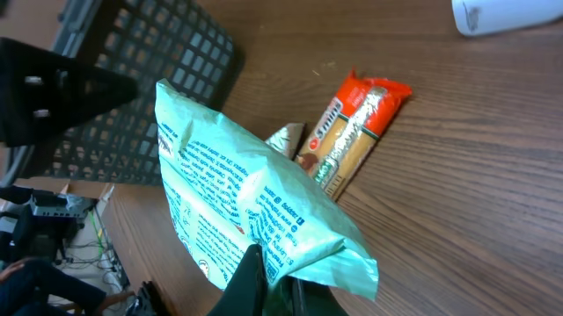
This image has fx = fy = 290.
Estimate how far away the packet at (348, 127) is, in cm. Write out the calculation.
True size: about 7.6 cm
Opposite edges: (325, 111), (373, 144)
Size in pixels = sqrt((373 - 325)^2 + (144 - 111)^2) = 58 px
Distance from the camera = focal length * true size / size in pixels = 290 * 7.6 / 58 = 38.0 cm
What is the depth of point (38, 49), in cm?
18.3
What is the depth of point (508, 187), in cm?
26.5
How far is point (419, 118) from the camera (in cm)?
33.6
